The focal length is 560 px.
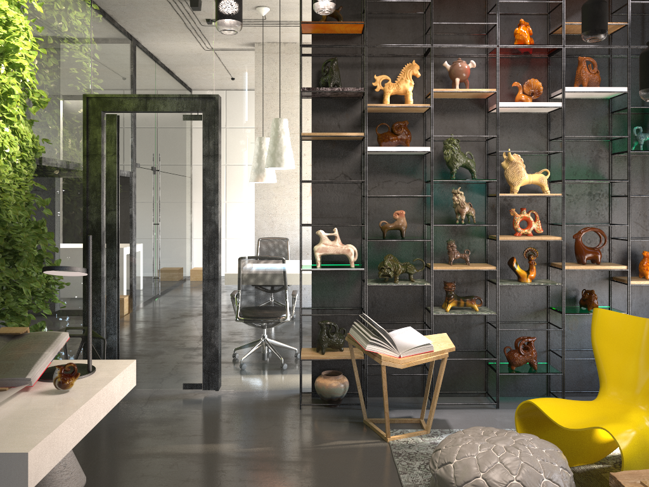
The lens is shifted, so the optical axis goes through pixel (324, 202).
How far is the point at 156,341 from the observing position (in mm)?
4562

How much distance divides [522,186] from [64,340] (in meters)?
3.48

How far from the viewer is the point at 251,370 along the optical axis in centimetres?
455

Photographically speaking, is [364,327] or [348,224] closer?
[364,327]

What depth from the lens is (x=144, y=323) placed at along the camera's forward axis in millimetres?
4560

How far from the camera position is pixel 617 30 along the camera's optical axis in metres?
4.39

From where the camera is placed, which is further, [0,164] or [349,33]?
[349,33]

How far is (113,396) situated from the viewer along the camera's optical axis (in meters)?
2.36

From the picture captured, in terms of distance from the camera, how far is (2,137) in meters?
4.03

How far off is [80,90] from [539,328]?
417 cm

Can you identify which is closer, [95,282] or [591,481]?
[591,481]

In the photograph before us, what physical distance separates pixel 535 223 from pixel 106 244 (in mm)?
3415

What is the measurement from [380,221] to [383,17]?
1.64 m

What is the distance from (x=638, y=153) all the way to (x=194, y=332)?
3.82 metres

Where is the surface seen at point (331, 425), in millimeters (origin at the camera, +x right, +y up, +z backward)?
(47, -1558, -3920)

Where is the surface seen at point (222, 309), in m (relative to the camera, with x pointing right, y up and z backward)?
(-0.82, -0.87, -4.54)

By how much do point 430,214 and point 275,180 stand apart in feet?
4.18

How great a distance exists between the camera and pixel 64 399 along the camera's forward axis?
6.95ft

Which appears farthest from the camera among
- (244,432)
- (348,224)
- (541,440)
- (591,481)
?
(348,224)

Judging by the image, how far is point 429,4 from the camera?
4284mm

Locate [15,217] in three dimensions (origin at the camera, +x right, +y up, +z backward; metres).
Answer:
(-2.21, -0.11, -4.00)

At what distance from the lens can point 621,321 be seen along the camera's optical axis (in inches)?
135

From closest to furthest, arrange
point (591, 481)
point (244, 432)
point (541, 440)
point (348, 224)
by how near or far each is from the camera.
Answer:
point (541, 440)
point (591, 481)
point (244, 432)
point (348, 224)
